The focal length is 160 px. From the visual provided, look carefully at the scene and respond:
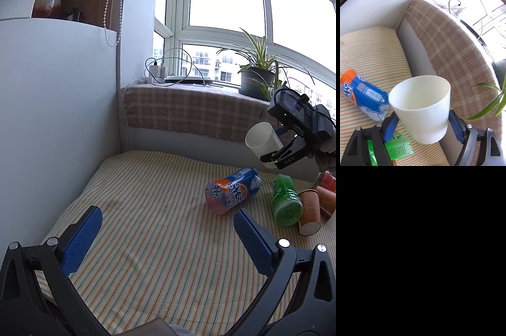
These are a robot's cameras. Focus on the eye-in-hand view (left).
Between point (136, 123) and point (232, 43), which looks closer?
point (136, 123)

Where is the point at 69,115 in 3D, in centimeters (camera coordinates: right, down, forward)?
(-22.0, -11.6, 29.2)

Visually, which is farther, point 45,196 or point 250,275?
point 45,196

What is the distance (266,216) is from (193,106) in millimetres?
345

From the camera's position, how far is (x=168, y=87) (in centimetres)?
43.1

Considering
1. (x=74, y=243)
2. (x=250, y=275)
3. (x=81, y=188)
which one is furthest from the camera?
(x=81, y=188)

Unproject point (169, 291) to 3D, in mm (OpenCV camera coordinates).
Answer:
(3, 176, 177)

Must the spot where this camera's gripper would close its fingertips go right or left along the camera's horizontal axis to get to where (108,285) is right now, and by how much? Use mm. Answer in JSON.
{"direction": "left", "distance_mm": 84}

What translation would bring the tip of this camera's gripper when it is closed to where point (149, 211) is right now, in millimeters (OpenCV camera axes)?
(-35, 56, 181)

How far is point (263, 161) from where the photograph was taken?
10.96 inches

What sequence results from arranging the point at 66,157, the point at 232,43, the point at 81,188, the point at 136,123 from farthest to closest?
the point at 232,43 > the point at 136,123 > the point at 81,188 > the point at 66,157

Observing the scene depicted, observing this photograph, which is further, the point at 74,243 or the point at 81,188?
the point at 81,188

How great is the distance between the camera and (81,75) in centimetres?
28.6

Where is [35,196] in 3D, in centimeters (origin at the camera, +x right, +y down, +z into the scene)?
(-26.5, 5.9, 23.2)

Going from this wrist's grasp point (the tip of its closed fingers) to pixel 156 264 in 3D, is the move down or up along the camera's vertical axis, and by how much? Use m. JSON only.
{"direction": "down", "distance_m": 0.118}

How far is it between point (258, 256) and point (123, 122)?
52.9 cm

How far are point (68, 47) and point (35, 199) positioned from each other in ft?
1.059

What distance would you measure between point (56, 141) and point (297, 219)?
52.6cm

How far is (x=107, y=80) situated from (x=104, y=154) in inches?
8.94

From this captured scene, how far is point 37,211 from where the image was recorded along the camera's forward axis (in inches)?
9.38

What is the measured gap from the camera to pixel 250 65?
0.422 metres

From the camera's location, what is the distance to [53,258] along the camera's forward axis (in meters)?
0.049

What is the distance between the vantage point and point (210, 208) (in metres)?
0.312

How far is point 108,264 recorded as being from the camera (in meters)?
0.204

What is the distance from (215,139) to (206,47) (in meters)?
0.913

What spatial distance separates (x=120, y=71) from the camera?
1.375 feet

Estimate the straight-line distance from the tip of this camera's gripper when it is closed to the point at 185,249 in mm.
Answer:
153
